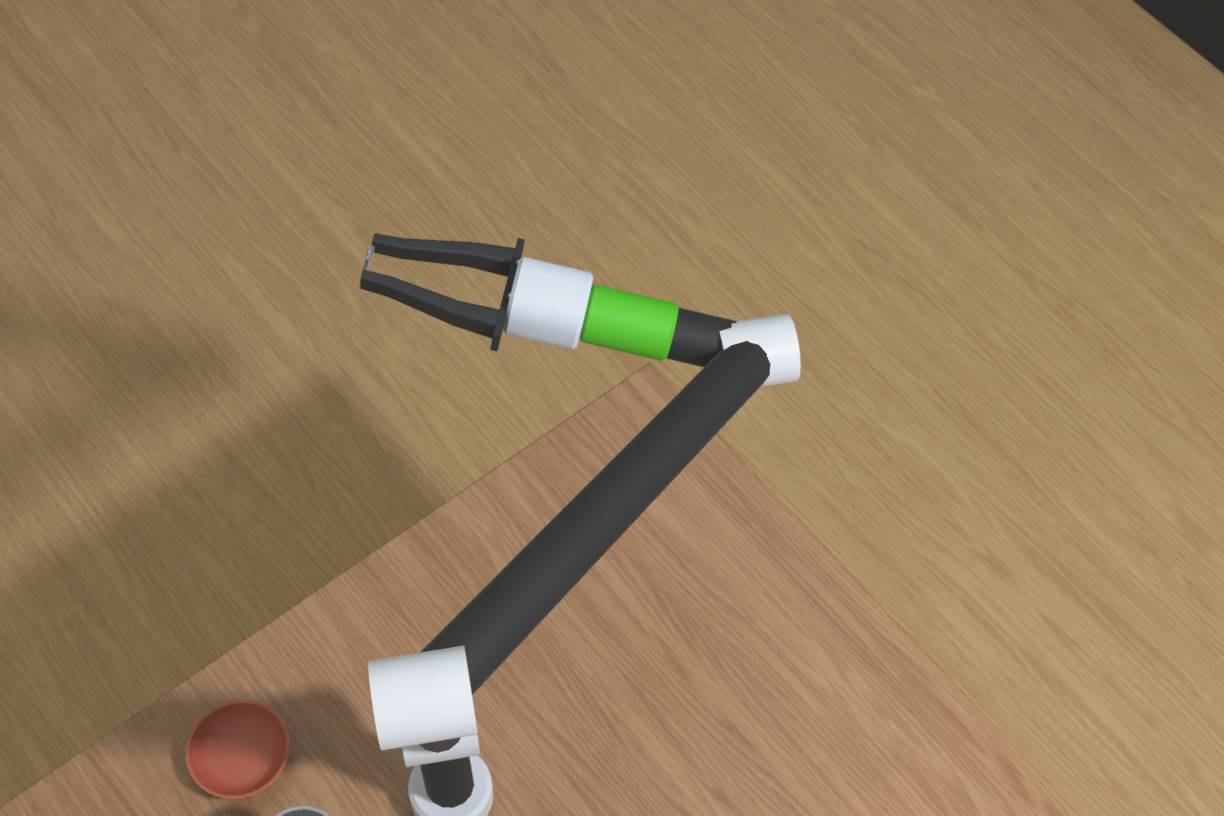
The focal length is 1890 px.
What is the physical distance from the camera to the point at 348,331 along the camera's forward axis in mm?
2801

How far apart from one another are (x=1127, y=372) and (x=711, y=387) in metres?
1.495

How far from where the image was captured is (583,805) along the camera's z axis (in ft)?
5.487

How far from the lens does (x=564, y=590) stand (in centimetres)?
126.7

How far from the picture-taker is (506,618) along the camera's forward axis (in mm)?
1214

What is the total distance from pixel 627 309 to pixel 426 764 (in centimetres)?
41.1

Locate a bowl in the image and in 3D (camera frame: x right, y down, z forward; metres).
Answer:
(237, 749), at (-0.336, 0.307, 1.692)

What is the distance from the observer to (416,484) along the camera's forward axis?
2.672 metres

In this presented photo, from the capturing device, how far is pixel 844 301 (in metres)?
2.835

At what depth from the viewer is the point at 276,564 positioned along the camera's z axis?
102.67 inches

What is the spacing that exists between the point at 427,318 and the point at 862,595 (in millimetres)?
1195

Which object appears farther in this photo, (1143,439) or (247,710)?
(1143,439)

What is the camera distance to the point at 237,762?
168.6cm

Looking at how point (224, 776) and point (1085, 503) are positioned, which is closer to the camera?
point (224, 776)

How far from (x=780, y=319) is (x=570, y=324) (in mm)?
170

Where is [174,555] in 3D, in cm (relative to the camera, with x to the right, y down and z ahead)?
(-60.6, 20.5, 261.3)

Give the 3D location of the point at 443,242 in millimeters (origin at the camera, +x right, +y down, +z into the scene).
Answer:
(-137, -134, 1528)

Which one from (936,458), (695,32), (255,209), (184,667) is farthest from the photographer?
(695,32)
